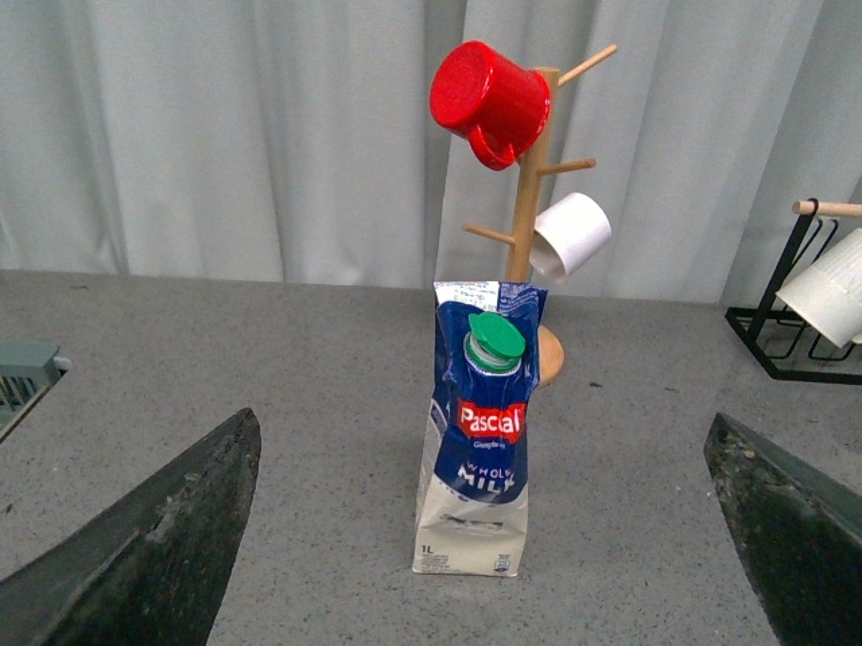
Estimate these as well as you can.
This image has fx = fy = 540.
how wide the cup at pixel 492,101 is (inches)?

3.6 in

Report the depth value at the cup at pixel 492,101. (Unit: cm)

38.7 cm

